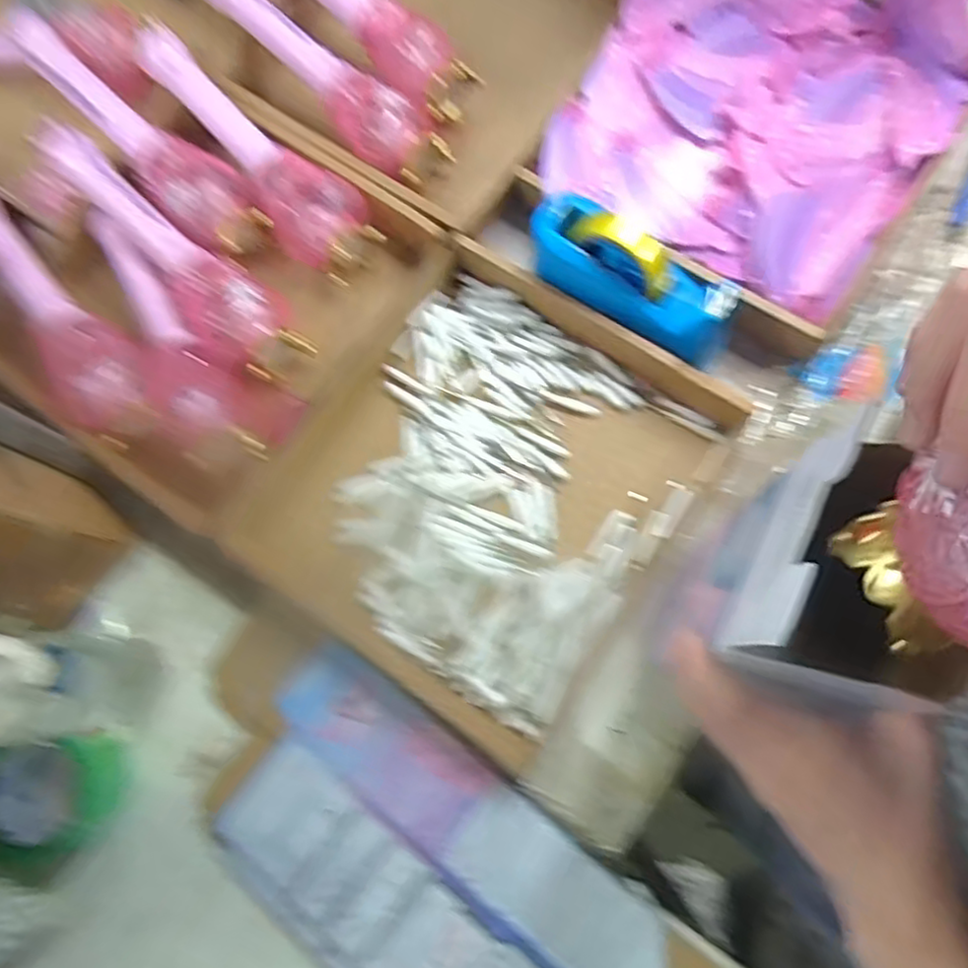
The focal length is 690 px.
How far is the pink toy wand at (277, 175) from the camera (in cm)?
73.5
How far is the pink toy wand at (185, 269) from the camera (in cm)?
70.5
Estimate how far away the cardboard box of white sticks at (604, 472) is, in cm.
64.8
